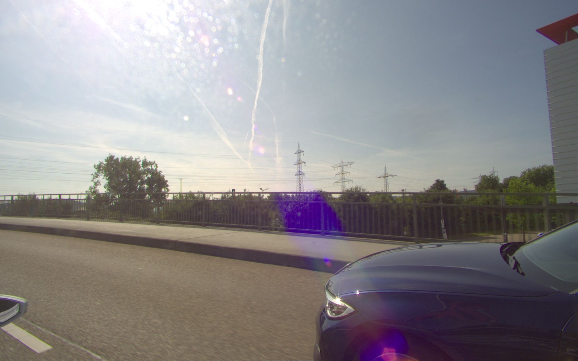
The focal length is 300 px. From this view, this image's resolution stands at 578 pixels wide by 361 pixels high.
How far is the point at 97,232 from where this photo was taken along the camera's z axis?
28.9 feet

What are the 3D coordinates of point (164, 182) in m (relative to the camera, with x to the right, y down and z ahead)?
(-28.75, -0.77, 68.25)

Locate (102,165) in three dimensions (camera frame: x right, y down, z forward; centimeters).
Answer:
(-4271, -451, 6747)

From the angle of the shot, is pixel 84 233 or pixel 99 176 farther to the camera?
pixel 99 176

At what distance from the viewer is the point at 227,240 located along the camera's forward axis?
24.2ft

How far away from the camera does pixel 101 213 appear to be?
1393 centimetres

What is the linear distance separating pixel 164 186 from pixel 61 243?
209 ft

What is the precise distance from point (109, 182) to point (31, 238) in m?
64.3

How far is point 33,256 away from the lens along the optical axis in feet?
22.0

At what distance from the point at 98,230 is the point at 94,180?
67.2 m

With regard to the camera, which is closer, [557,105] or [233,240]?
[233,240]

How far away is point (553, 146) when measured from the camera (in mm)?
41427

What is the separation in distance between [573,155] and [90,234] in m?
54.2

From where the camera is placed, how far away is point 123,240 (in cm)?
814

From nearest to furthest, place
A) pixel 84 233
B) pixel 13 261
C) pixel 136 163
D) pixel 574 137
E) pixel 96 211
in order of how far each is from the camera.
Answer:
pixel 13 261 → pixel 84 233 → pixel 96 211 → pixel 574 137 → pixel 136 163

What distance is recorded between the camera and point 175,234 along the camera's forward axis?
27.3ft

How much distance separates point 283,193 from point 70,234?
22.8 ft

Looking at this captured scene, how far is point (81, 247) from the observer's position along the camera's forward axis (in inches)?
304

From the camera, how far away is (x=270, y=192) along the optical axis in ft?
31.0

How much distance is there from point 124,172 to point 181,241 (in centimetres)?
6454

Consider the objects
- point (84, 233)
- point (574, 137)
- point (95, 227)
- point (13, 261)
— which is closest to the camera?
point (13, 261)

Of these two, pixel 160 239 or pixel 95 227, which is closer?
pixel 160 239

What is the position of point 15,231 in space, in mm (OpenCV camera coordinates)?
(-9919, 1598, 10701)
